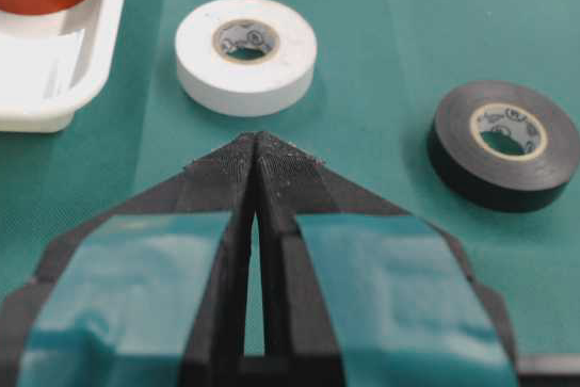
the black tape roll measured width (centimeters) ... 6
the black tape roll z-depth (centimeters) ... 28
